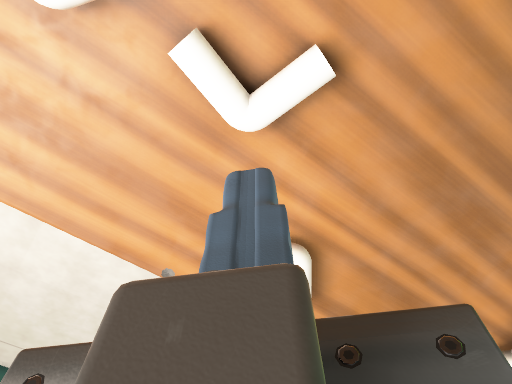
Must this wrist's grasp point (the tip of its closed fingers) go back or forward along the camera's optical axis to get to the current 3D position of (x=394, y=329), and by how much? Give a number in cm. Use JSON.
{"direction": "back", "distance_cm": 9.1}

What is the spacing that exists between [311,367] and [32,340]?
79.88 inches

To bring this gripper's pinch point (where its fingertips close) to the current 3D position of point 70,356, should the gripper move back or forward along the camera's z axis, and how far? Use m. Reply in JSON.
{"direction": "back", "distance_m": 0.085}

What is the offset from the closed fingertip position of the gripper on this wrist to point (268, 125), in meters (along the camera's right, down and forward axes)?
(0.013, -0.063, 0.168)

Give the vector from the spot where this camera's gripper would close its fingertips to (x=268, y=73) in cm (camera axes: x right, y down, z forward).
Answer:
(1.2, -10.2, 14.3)

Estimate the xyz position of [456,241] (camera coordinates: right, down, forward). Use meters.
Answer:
(0.227, 0.056, 0.401)

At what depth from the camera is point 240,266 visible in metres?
0.102

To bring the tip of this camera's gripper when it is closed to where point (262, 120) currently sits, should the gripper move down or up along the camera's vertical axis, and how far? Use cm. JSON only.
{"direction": "up", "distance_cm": 6.1}

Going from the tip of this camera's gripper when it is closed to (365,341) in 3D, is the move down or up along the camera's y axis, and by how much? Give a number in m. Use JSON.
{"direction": "down", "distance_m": 0.026}

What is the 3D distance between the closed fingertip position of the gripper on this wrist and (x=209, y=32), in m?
0.184

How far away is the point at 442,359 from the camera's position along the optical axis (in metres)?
0.061

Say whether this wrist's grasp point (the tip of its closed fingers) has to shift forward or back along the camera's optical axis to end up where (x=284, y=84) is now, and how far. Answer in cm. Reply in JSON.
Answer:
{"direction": "forward", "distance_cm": 12.1}

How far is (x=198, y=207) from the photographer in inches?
14.75

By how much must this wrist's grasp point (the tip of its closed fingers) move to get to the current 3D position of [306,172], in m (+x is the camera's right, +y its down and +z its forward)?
(0.051, -0.021, 0.194)

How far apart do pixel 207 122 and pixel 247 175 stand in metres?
0.191

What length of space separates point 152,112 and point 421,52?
235mm

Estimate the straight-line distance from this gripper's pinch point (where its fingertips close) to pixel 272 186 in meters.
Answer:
0.022

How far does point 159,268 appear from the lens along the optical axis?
1.383 feet

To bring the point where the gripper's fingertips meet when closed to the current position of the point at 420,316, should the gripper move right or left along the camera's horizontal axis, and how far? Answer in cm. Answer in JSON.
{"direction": "right", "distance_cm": 3.3}

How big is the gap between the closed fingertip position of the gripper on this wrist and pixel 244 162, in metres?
0.191
